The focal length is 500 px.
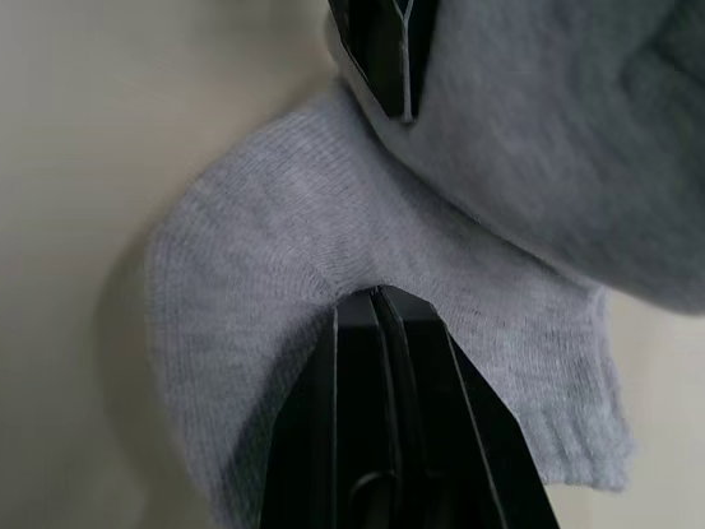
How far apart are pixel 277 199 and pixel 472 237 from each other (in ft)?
0.147

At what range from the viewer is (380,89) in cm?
8.1

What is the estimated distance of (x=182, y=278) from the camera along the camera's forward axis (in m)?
0.076

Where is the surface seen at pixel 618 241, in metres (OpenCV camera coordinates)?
(0.035, -0.003, 0.064)

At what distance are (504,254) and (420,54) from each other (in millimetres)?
54

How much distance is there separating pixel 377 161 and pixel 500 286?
40mm

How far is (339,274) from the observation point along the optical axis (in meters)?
0.095

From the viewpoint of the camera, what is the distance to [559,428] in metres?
0.113

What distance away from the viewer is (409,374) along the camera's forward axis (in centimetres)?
6.6

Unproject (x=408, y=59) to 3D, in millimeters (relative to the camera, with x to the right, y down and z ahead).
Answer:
(8, -29, 71)

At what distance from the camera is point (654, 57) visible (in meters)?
0.060

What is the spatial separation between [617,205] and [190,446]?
0.068m

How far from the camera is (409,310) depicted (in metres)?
0.078

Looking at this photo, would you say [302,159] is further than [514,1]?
Yes

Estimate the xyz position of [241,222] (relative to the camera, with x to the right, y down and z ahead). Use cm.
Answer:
(-1.8, -0.7, 8.2)

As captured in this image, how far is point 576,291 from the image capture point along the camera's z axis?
0.384ft

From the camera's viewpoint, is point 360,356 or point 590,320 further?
point 590,320

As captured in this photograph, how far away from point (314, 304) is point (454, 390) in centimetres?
3.2

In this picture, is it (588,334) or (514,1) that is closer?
(514,1)

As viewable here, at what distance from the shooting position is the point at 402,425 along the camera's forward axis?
63 mm

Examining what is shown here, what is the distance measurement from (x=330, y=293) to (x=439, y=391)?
3.3 cm
